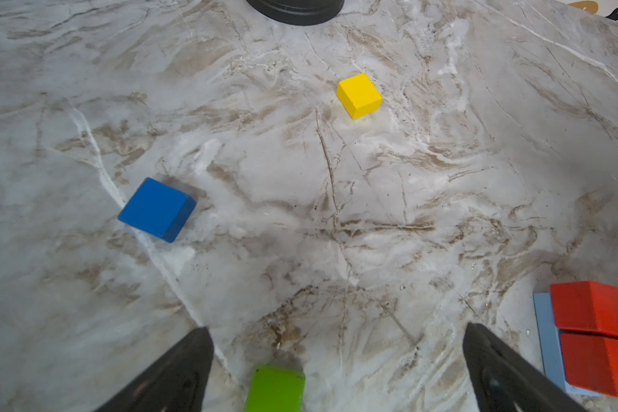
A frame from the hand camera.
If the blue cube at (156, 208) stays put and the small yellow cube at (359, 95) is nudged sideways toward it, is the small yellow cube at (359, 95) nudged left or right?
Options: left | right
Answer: left
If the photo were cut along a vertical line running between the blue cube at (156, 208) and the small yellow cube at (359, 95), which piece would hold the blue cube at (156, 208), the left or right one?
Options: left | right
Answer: left
